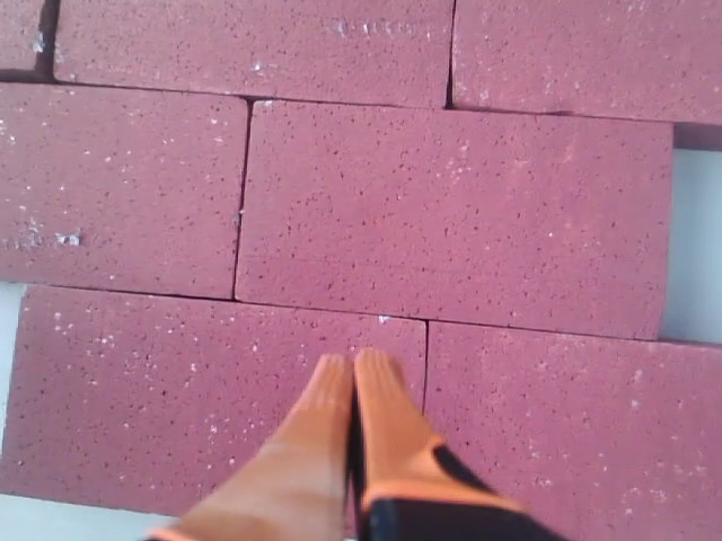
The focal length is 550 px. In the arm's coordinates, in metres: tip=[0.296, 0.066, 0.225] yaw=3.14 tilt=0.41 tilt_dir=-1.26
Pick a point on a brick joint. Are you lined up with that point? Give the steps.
Brick joint: pixel (425, 351)
Where the gripper would land: (397, 315)
Gap right in the picture ≈ 0.016 m
Gap up in the picture ≈ -0.019 m
Picture right, in the arm's axes = (cos(yaw), sin(yaw)) = (cos(3.14), sin(3.14)) = (-1.000, 0.002)
Picture up, in the arm's axes = (-sin(yaw), cos(yaw)) = (-0.002, -1.000)
Move = gap right · picture right + gap up · picture up = 0.016 · (-1.000, 0.002) + (-0.019) · (-0.002, -1.000) = (-0.016, 0.019) m
Target = tip + move = (0.296, 0.066) + (-0.016, 0.019) = (0.280, 0.085) m
Distance to move = √((-0.016)² + 0.019²) = 0.025 m
Lined up (within 0.02 m)? 0.025 ≥ 0.02, so no
